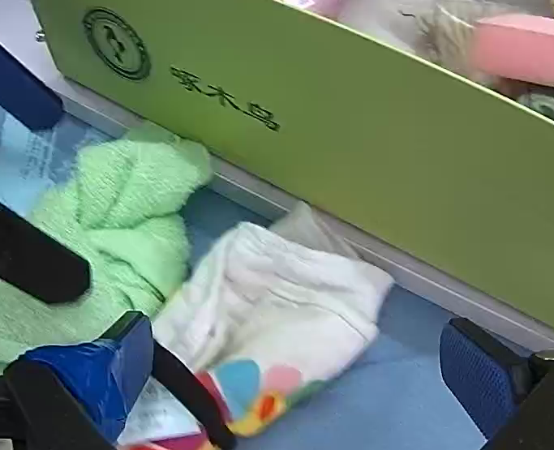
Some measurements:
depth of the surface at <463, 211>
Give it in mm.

It's about 174mm away.

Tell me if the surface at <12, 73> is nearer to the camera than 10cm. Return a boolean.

False

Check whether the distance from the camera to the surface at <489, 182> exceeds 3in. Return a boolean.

True

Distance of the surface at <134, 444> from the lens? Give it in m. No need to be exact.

0.16m from the camera.

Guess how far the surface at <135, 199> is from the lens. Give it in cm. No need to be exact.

20cm from the camera.

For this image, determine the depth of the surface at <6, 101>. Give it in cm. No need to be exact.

It's roughly 21cm from the lens.

